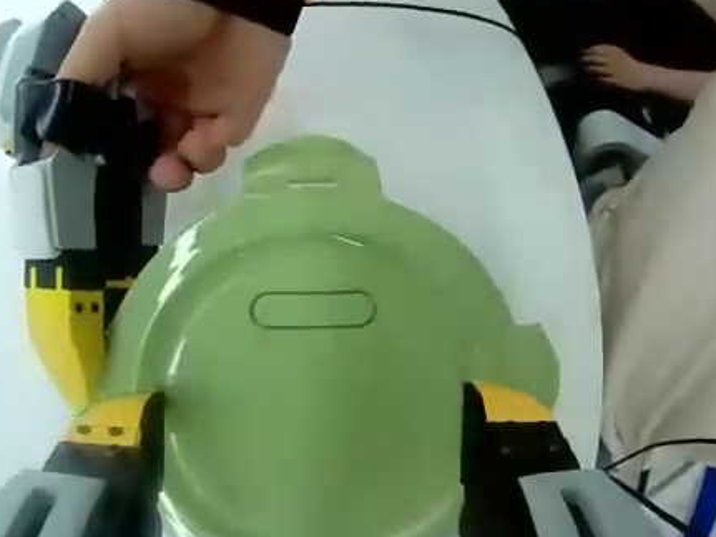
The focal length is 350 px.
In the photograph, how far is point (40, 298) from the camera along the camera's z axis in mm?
84

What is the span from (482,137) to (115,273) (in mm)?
243

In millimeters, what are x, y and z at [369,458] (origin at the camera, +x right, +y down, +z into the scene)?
(6, 67, 112)

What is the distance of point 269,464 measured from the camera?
10.8 centimetres

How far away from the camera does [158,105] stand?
12.8 cm

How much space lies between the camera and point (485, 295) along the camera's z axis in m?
0.122

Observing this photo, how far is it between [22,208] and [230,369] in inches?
3.70

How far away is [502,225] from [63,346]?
0.803ft

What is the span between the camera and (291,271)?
118mm

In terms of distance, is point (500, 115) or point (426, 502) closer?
point (426, 502)

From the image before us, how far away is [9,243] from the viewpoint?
0.168 m

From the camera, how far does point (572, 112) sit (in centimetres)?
43.7

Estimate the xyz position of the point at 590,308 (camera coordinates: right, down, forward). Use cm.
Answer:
(17.5, 3.1, 22.0)

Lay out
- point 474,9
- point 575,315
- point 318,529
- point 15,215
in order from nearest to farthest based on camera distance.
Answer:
point 15,215 < point 318,529 < point 575,315 < point 474,9

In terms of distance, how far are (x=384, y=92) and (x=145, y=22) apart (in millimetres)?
172

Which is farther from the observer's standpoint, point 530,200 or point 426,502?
point 530,200

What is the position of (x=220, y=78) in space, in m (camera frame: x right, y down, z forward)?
(-0.057, -0.081, 0.126)

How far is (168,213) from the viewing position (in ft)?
0.630

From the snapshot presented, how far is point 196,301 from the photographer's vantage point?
112mm

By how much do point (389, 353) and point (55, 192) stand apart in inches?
4.97

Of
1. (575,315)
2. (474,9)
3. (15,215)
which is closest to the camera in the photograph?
(15,215)

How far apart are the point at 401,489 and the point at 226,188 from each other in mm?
186

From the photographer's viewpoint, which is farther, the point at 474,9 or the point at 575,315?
the point at 474,9
